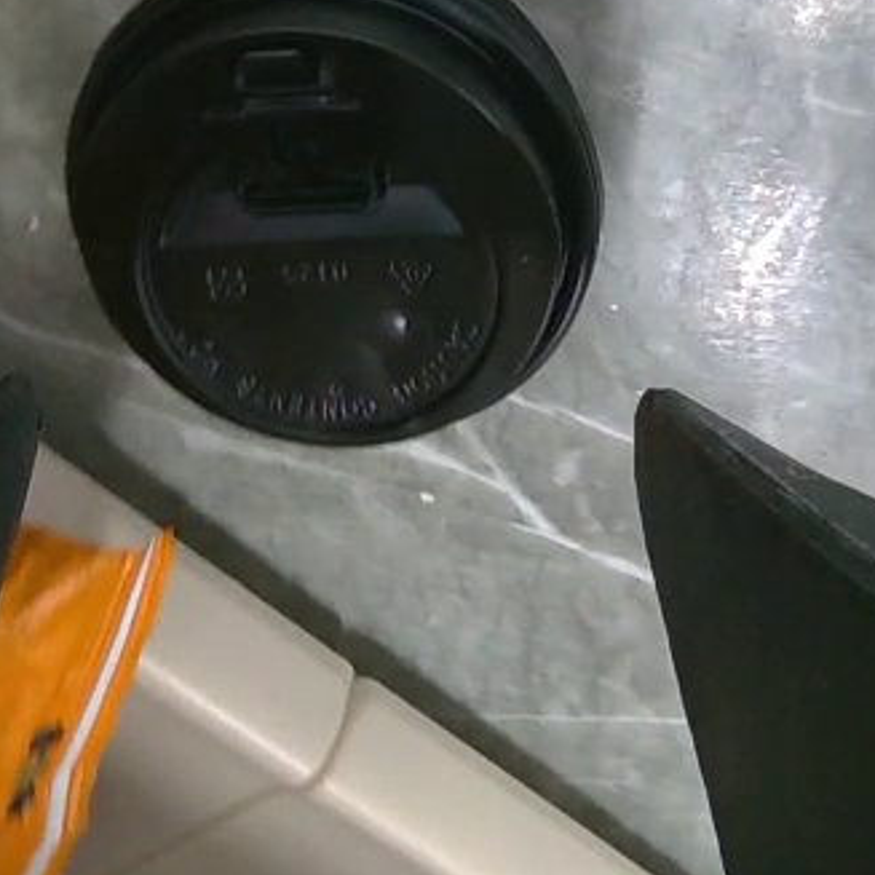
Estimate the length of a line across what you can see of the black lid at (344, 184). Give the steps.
True size ≈ 8.2 cm
Endpoints: (95, 278), (573, 98)
Apparent size = √((573 − 95)² + (278 − 98)²) = 511 px
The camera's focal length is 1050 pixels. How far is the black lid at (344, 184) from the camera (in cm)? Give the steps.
Distance = focal length × true size ÷ apparent size = 1050 × 8.2 ÷ 511 = 16.8 cm
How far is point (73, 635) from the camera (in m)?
0.156
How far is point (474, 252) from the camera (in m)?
0.163
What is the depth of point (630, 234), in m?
0.182
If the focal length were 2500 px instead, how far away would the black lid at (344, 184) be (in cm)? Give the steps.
Distance = focal length × true size ÷ apparent size = 2500 × 8.2 ÷ 511 = 40.1 cm
